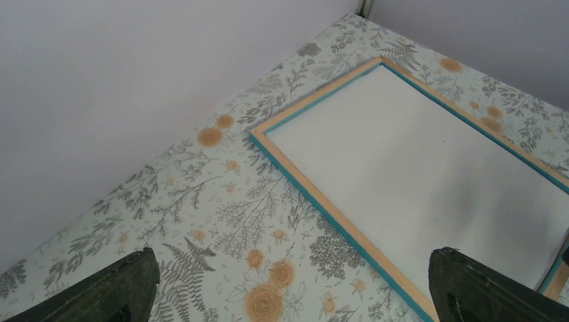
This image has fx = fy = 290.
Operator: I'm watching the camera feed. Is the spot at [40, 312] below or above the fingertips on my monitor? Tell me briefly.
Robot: The spot at [40, 312] appears below the fingertips in the picture.
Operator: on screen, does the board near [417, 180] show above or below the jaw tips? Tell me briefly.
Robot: In the picture, the board near [417, 180] is above the jaw tips.
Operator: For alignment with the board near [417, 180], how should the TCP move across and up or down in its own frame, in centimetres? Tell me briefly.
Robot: Shift 20.1 centimeters right and 15.0 centimeters down.
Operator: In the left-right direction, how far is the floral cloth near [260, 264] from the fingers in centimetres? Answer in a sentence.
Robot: To line the gripper up with the floral cloth, it needs to move 3.7 centimeters left.
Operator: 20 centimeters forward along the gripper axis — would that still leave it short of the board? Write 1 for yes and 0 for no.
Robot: 1
